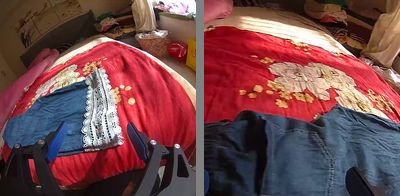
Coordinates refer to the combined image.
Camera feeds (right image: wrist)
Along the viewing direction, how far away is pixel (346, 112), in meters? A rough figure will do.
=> I'd estimate 0.33 m.
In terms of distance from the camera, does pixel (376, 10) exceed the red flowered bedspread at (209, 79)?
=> Yep
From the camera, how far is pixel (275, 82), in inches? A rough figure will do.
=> About 15 in.
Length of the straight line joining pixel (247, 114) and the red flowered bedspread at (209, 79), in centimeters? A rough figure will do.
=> I'd say 17 cm.
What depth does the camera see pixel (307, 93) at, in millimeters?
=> 380 mm or so.
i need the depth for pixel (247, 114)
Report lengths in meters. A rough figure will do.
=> 0.19 m.
